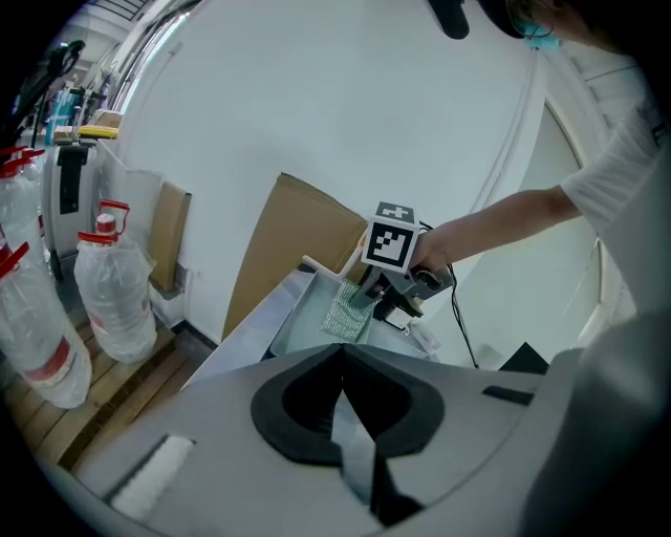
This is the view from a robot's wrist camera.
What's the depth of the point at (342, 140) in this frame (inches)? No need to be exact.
Approximately 16 in
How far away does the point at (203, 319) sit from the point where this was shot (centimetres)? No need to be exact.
Approximately 67 cm
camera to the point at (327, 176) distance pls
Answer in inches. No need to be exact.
Approximately 17 in
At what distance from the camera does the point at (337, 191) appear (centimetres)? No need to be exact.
Approximately 44 cm
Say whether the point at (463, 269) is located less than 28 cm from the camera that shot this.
No
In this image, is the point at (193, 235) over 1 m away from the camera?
No
